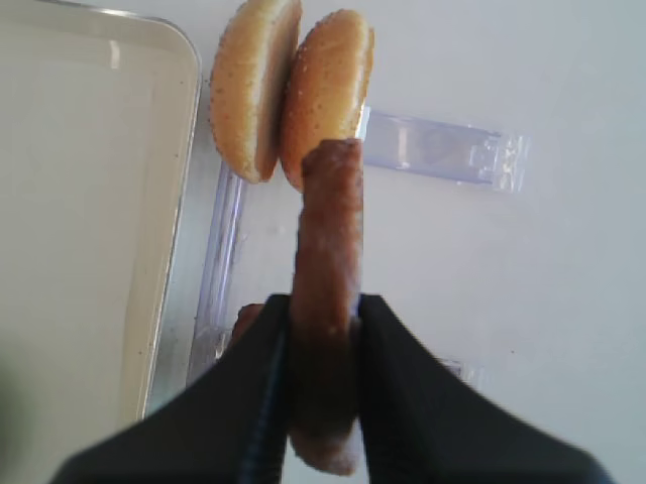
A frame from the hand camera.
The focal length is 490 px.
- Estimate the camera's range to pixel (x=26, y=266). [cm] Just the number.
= 29.5
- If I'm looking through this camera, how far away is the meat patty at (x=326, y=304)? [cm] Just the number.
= 9.7
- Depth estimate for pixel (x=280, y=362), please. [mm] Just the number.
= 93
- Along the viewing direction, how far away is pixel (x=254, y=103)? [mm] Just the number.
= 204
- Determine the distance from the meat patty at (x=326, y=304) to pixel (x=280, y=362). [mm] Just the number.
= 14
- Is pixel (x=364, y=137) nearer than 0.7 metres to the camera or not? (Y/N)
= Y
